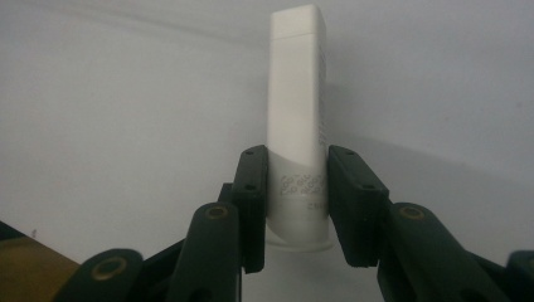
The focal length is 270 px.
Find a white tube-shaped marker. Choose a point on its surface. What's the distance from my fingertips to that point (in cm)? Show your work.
Where the fingertips would meet: at (288, 166), depth ≈ 11.2 cm
White tube-shaped marker: at (297, 206), depth ≈ 8.6 cm
Forward = object depth − fingertip depth = 8.6 − 11.2 = -2.6 cm
Right of the fingertips ≈ 0.1 cm
Down from the fingertips ≈ 1.1 cm
Straight-line distance = √(forward² + right² + down²) = √((-2.6)² + 0.1² + 1.1²) = 2.8 cm
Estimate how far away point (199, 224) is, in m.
0.064
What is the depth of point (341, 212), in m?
0.080
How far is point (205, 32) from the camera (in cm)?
15.8
